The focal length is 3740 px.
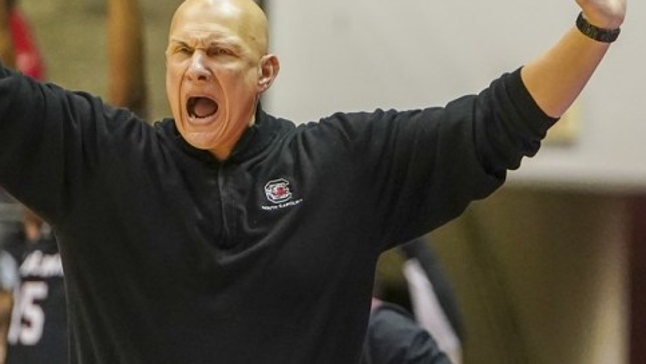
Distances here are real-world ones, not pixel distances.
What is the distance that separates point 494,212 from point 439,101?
4.10m

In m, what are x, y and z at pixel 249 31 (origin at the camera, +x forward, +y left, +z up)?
(7.11, 0.14, 0.29)

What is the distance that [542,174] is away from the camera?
1597cm

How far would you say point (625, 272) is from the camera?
60.5 ft

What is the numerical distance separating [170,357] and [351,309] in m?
0.41

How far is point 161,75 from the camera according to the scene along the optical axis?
18705mm

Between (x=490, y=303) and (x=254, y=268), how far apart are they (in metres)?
12.5

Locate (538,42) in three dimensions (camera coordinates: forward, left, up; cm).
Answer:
(1579, -91, 59)

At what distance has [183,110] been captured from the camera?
6996 millimetres

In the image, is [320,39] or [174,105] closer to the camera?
[174,105]

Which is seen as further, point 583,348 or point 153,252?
point 583,348

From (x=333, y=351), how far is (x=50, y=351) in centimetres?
318

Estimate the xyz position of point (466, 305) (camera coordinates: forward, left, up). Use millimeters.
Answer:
(19114, -731, -632)

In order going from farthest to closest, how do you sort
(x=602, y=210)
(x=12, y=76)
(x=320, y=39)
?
(x=602, y=210)
(x=320, y=39)
(x=12, y=76)

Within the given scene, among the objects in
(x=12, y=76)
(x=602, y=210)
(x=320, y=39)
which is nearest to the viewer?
(x=12, y=76)

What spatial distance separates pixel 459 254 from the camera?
1917 cm

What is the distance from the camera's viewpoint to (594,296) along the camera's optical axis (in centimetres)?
1897

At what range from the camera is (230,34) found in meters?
7.04

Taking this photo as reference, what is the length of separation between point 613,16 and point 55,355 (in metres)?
3.58

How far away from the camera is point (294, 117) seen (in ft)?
51.9

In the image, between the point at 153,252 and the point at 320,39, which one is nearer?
the point at 153,252

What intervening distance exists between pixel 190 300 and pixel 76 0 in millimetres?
13419

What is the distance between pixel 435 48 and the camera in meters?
15.8
